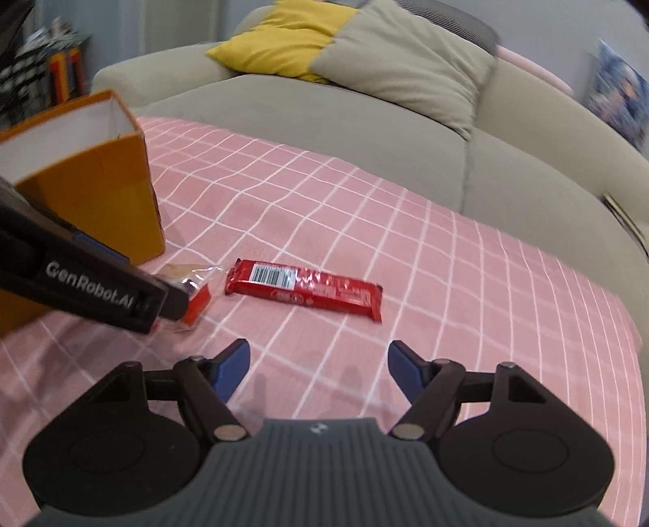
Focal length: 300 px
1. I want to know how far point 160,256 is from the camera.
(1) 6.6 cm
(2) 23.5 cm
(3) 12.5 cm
(2)
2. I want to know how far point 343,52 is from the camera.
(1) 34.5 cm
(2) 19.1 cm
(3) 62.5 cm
(3)
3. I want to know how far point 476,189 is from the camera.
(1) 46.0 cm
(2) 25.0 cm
(1)
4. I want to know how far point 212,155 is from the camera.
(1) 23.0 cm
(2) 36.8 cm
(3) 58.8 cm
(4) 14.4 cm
(2)
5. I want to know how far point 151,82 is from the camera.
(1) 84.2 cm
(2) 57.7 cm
(2)
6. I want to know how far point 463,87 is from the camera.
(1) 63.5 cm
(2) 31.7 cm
(1)
